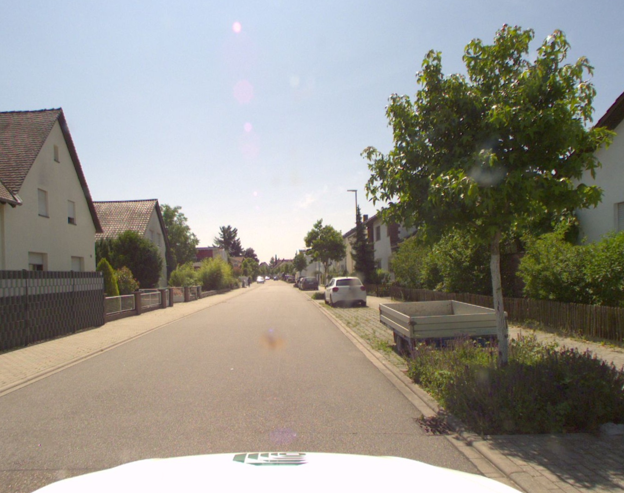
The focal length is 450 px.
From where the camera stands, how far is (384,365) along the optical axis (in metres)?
7.88

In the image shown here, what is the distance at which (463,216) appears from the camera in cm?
631

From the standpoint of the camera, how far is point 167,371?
23.5 feet

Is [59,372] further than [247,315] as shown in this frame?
No

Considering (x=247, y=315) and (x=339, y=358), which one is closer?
(x=339, y=358)

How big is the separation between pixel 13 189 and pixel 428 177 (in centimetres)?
1554

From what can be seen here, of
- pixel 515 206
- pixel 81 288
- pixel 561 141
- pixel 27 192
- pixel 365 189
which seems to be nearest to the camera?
pixel 561 141

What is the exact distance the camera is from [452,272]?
1721 cm

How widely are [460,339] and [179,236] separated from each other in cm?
4351

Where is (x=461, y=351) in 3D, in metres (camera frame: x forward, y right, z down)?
(6.70, 2.13, 1.53)

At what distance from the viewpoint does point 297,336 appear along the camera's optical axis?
1150cm

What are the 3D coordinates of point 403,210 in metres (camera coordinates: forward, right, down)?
(6.45, 1.22, -0.47)

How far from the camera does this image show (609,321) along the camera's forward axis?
9.15 metres

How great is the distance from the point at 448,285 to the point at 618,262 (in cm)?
981

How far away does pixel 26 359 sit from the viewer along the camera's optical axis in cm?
844

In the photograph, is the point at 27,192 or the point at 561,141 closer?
the point at 561,141

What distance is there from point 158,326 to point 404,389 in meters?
10.4

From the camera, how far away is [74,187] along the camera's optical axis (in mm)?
21077

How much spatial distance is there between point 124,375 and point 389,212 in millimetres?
4969

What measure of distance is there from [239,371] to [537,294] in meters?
8.18

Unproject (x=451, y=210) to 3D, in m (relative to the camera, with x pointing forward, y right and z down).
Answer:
(5.94, 1.72, -0.42)

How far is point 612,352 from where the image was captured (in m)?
8.30

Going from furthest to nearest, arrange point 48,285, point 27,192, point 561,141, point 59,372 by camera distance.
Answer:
point 27,192 > point 48,285 > point 59,372 > point 561,141
